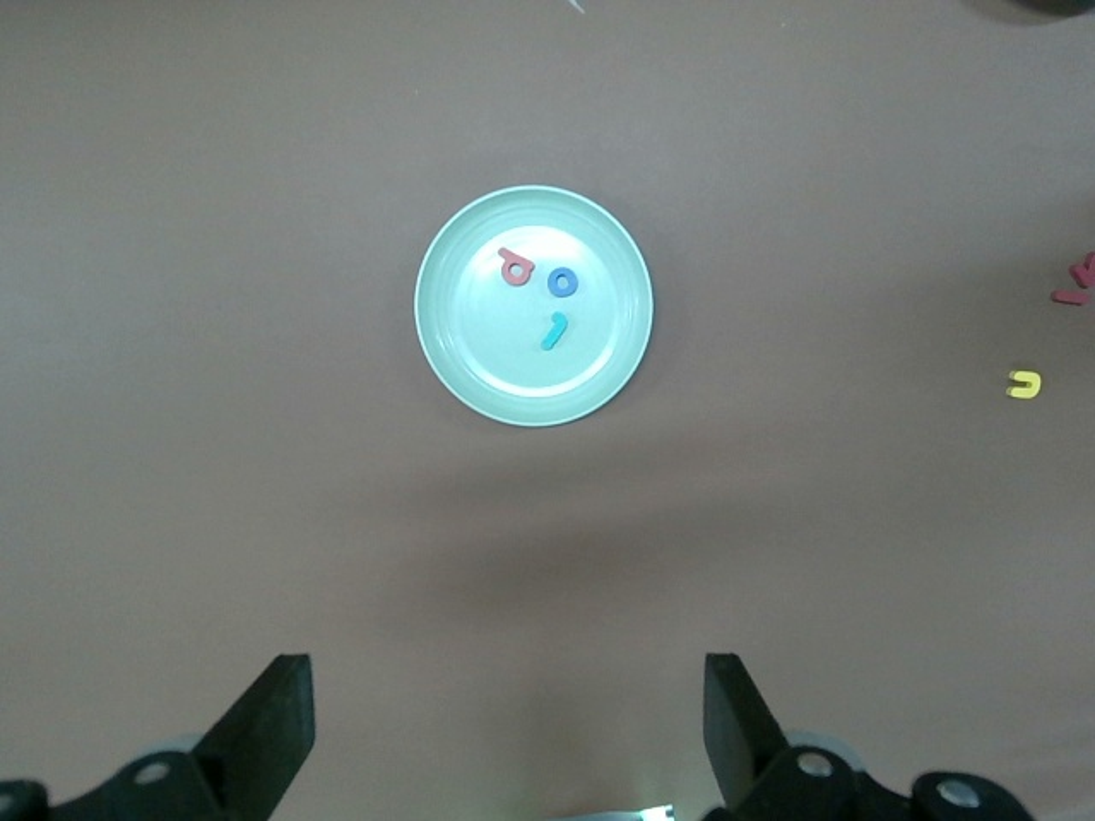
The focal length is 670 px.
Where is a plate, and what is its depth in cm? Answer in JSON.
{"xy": [534, 298], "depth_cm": 56.6}
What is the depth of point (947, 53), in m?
0.535
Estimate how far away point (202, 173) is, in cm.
56.0
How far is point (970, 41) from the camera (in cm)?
53.3
